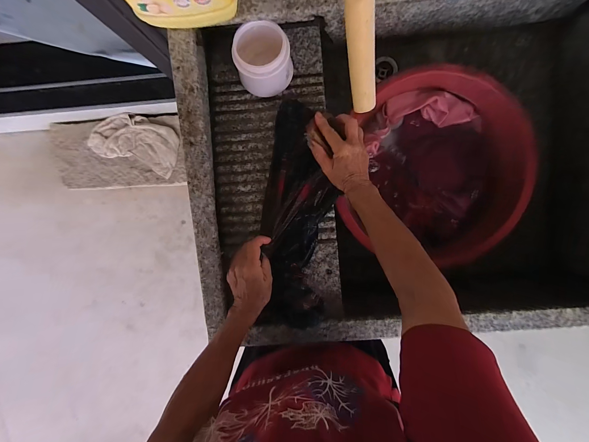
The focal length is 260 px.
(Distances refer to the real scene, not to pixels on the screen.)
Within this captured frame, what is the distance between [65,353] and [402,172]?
1835mm

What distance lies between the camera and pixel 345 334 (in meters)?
0.45

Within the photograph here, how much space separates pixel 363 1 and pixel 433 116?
1.368 ft

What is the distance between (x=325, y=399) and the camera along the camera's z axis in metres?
0.28

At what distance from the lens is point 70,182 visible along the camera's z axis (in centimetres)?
108.5

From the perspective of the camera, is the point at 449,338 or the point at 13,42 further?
the point at 13,42

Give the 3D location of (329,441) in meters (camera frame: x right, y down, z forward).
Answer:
(0.029, 0.185, 0.220)

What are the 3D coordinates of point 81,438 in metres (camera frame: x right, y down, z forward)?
(-1.182, 1.204, 1.456)

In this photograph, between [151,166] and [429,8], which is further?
[151,166]

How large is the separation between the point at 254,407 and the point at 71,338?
5.245ft

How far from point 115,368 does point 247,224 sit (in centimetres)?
138.5

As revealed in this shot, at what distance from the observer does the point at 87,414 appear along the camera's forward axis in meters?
1.40

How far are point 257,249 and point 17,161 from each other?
1.55 meters

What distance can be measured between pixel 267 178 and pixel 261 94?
0.15 m

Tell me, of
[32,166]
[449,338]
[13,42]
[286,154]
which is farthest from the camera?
[32,166]

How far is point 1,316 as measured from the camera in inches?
53.77

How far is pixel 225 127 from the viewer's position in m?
0.50

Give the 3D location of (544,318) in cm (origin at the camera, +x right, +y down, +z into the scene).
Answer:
(41.3, 16.1, 43.4)

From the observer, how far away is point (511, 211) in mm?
506

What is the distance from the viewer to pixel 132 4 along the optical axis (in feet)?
1.14

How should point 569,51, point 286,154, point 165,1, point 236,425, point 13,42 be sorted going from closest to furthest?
point 236,425, point 165,1, point 286,154, point 569,51, point 13,42

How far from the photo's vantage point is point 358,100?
26.5cm

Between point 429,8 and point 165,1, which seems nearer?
point 165,1
